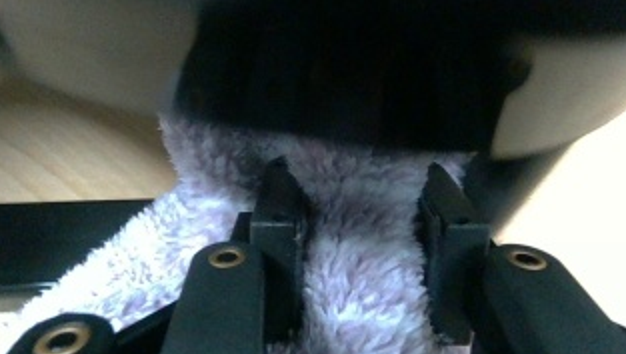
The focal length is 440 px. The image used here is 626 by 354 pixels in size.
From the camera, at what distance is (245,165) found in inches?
4.03

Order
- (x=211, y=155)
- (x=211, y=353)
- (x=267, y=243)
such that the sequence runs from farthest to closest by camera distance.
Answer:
(x=211, y=155)
(x=267, y=243)
(x=211, y=353)

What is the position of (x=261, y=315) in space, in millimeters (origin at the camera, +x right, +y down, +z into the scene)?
(-7, 19, 59)

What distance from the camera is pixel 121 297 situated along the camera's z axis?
0.297 feet

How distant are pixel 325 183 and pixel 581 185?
111 mm

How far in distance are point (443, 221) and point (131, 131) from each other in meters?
0.123

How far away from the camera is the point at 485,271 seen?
2.85 inches

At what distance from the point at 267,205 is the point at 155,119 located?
0.098 m

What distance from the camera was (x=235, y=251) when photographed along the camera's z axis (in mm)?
73

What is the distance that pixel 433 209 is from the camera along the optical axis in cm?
8.2

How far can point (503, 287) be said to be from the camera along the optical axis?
0.066 meters

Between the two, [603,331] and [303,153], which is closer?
[603,331]

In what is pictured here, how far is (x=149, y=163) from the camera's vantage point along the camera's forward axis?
15.0 centimetres

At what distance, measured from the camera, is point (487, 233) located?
76 mm

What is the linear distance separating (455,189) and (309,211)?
3.0 centimetres

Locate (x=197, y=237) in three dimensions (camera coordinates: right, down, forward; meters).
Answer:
(-0.027, 0.014, 0.099)

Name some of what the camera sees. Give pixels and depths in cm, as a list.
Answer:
- fluffy pale lilac cloth (355, 331): 7.9 cm

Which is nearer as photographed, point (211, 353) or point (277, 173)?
point (211, 353)
